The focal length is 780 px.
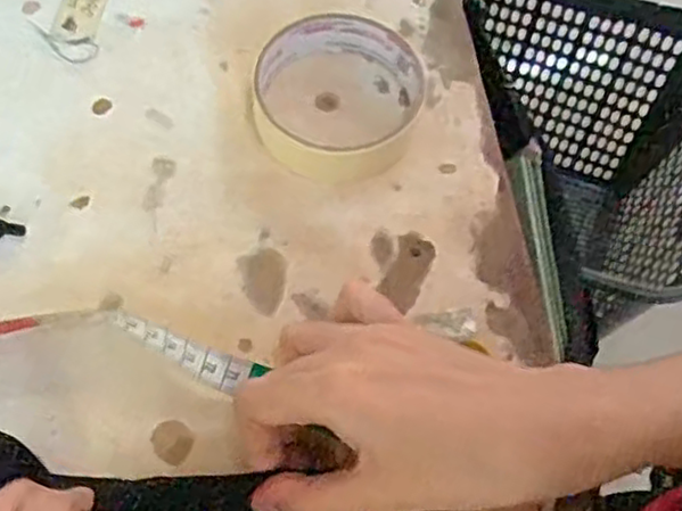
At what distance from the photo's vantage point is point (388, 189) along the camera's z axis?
382mm

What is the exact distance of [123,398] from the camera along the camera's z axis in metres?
0.33

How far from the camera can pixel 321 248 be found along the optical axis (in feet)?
1.20

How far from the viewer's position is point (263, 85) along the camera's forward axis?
398mm

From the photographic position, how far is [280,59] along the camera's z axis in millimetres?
400

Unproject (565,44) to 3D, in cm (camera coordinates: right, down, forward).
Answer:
(30.6, -28.5, 110.8)

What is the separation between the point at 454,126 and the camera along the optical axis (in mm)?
401

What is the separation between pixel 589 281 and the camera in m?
0.83

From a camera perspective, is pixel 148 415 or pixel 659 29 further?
pixel 659 29

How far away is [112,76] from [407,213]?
16.5 centimetres

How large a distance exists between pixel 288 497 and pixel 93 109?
0.724 ft

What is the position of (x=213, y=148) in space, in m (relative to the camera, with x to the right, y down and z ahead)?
(-0.062, -0.051, 0.385)

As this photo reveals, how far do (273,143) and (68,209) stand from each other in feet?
0.33

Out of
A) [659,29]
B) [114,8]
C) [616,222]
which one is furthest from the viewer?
[616,222]

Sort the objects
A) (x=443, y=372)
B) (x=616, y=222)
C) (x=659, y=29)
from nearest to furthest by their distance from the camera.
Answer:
1. (x=443, y=372)
2. (x=659, y=29)
3. (x=616, y=222)

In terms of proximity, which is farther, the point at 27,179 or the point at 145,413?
the point at 27,179

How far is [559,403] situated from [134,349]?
17.7 centimetres

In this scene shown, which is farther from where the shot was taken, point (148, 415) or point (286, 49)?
point (286, 49)

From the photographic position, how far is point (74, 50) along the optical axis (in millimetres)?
409

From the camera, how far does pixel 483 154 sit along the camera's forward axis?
39.4 centimetres

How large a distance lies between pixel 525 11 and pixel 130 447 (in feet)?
3.06

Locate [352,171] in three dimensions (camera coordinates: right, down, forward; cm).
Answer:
(0.5, -4.0, 38.4)

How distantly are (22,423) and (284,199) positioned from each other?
0.15 m
